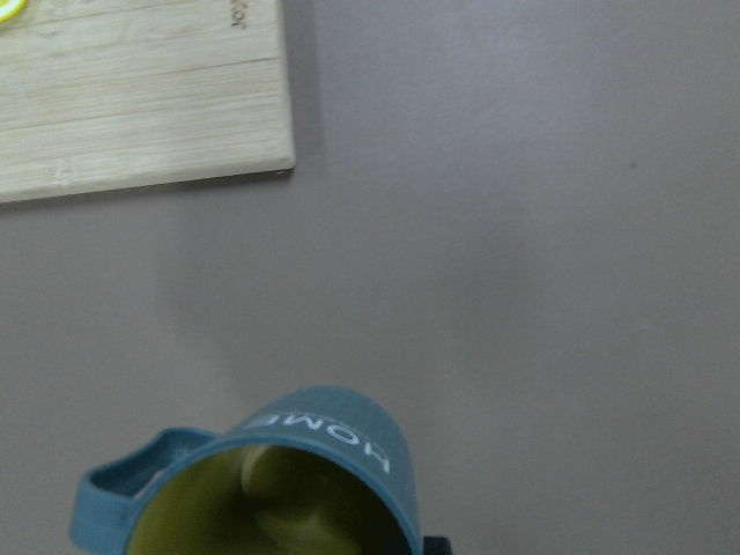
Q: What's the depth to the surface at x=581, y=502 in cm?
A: 29.8 cm
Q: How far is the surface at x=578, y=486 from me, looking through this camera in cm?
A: 29.9 cm
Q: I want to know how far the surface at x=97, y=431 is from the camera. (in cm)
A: 33.2 cm
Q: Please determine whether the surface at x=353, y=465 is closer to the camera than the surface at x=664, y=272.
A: yes
